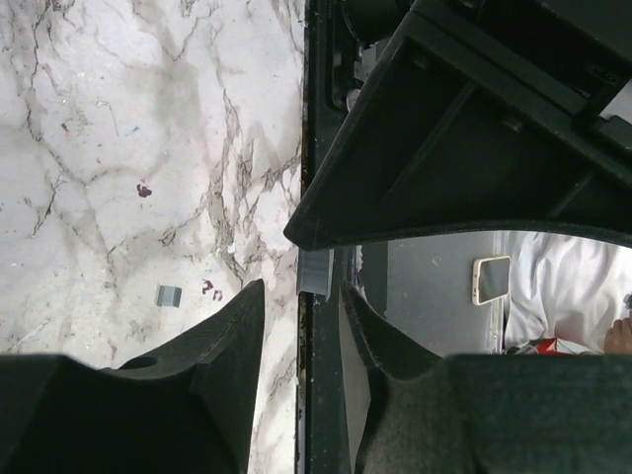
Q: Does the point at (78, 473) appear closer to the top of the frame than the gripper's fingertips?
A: No.
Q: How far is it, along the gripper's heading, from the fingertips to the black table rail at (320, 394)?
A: Looks like 4.6 centimetres.
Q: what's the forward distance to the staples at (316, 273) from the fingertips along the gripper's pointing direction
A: Approx. 0.6 centimetres.
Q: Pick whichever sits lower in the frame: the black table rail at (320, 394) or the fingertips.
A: The black table rail at (320, 394) is lower in the frame.
